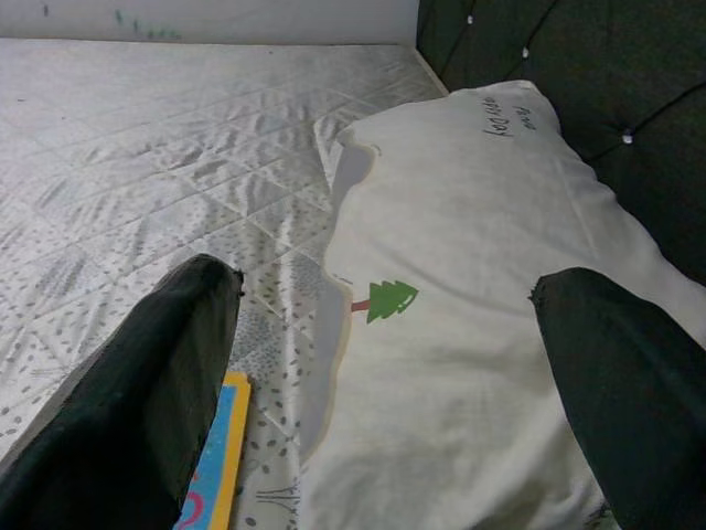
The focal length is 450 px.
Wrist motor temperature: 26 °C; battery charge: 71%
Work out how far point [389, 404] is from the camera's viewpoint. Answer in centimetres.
31.9 centimetres
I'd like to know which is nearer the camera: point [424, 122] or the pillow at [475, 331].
The pillow at [475, 331]
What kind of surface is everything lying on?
A bed with a quilted cover.
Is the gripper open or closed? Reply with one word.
Open
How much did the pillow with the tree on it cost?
Can't tell from the photo.
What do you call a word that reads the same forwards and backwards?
A palindrome.
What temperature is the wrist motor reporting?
26 °C
